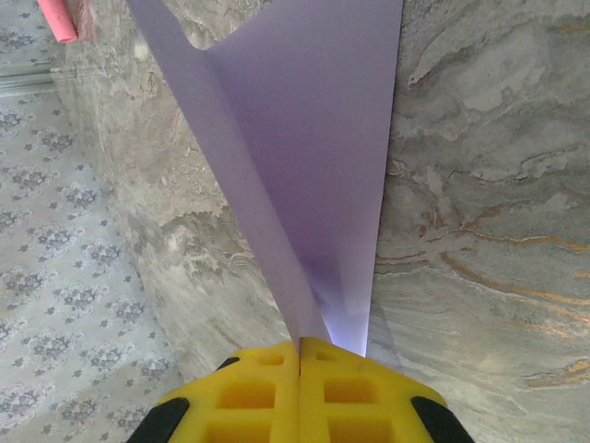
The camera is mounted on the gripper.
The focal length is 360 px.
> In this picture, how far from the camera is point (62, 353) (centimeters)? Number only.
59.9
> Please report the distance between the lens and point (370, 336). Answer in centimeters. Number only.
17.8
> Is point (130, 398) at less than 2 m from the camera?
Yes
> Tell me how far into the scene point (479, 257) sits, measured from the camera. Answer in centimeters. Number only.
11.8
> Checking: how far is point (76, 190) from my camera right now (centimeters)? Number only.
66.8
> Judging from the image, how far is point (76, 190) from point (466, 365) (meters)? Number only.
0.721
